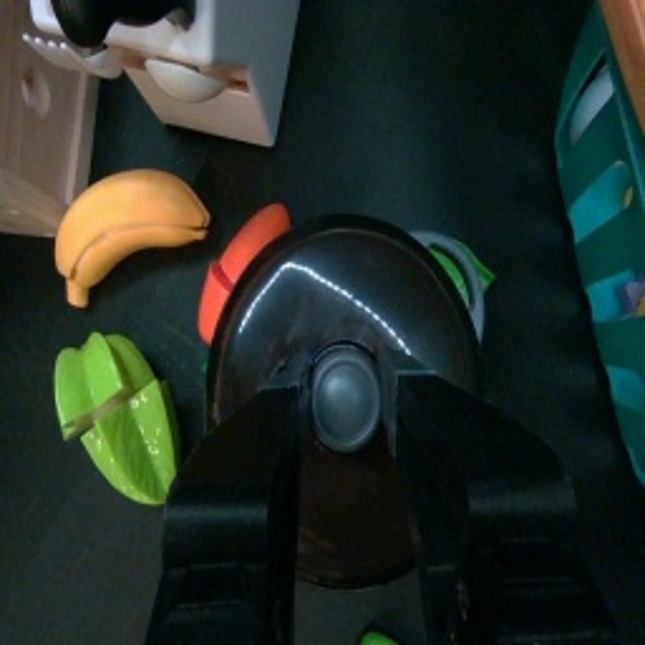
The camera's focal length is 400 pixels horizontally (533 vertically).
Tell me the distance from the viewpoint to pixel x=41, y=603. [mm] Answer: As far as I can tell, pixel x=41, y=603 is 251 mm from the camera.
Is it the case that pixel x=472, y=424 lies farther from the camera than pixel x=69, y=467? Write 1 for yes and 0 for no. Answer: 0
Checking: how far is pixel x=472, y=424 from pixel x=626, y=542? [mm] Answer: Going straight from pixel x=472, y=424 to pixel x=626, y=542 covers 208 mm.
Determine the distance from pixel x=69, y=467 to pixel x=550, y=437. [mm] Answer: The real-world distance between pixel x=69, y=467 and pixel x=550, y=437 is approximately 302 mm.
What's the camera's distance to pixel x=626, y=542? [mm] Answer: The estimated depth of pixel x=626, y=542 from the camera is 222 mm.
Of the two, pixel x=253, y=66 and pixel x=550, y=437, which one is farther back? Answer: Checking pixel x=253, y=66 against pixel x=550, y=437, the farther from the camera turns out to be pixel x=550, y=437.
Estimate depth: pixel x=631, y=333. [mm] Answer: From the lens, pixel x=631, y=333 is about 187 mm away.
